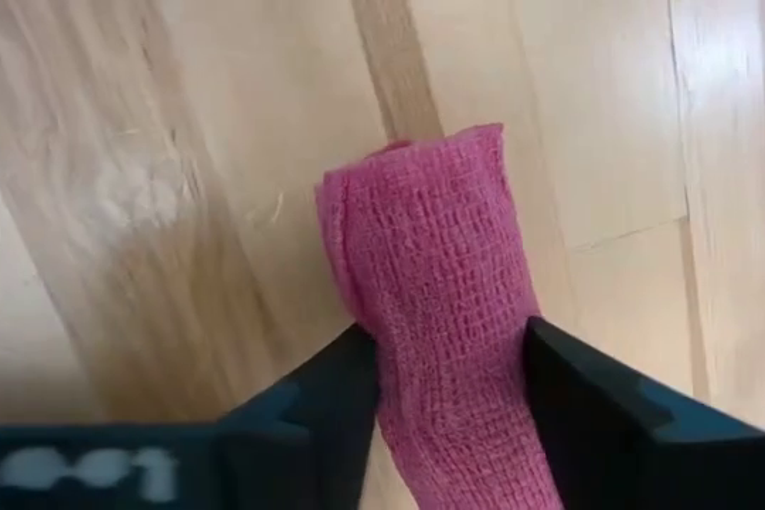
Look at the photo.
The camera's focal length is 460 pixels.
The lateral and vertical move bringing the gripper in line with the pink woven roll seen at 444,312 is 0.4 cm to the left and 1.5 cm up.
